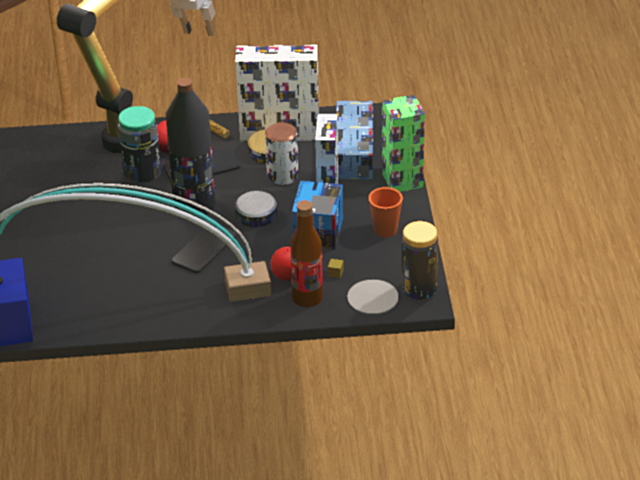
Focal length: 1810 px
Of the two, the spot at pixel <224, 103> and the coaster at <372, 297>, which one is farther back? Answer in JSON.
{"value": "spot at pixel <224, 103>"}

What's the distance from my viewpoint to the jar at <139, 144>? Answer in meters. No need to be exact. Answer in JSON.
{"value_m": 3.8}

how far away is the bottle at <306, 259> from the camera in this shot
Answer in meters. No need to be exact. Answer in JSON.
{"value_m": 3.5}

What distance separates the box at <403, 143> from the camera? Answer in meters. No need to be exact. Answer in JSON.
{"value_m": 3.7}

